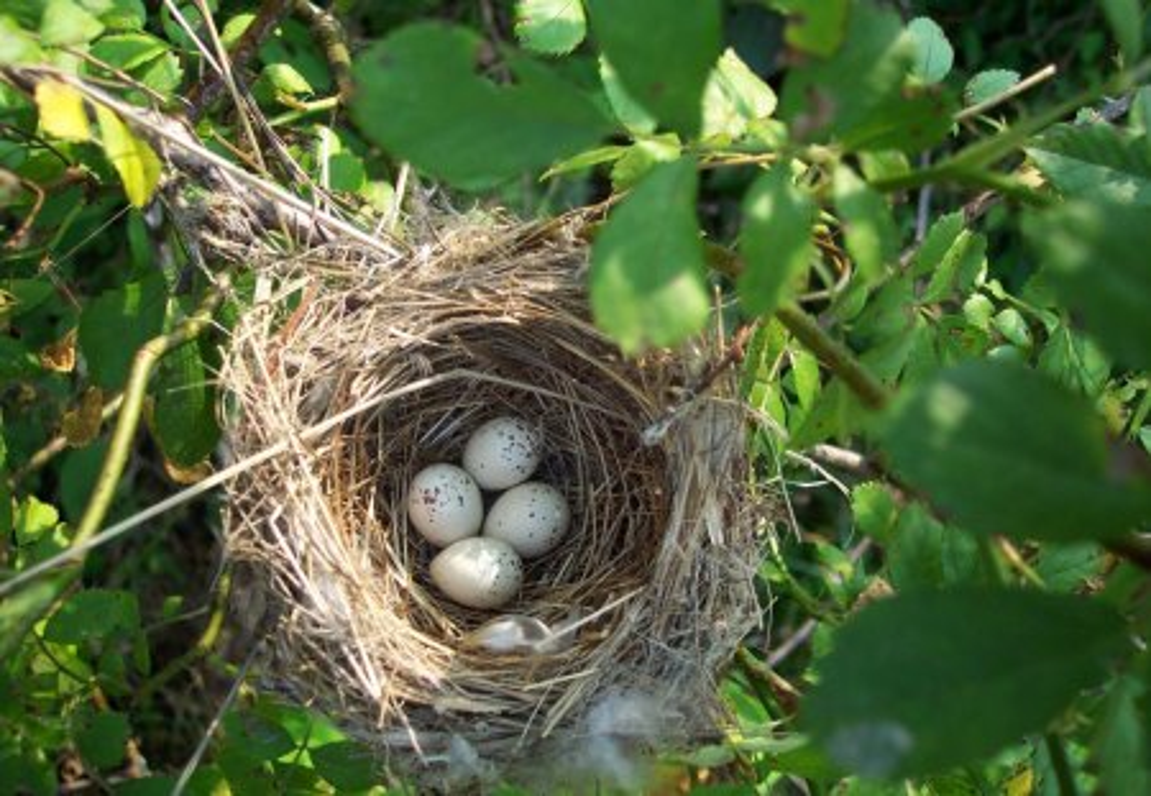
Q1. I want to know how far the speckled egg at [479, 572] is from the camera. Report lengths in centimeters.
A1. 51.1 centimeters

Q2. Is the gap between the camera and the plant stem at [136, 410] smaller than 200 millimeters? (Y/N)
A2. N

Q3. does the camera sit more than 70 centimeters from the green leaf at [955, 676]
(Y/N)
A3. N

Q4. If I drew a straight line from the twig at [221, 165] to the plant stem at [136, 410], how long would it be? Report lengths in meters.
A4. 0.048 meters

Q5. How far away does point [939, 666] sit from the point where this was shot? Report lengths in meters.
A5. 0.295 meters

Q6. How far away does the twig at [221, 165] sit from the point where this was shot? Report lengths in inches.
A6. 16.6 inches

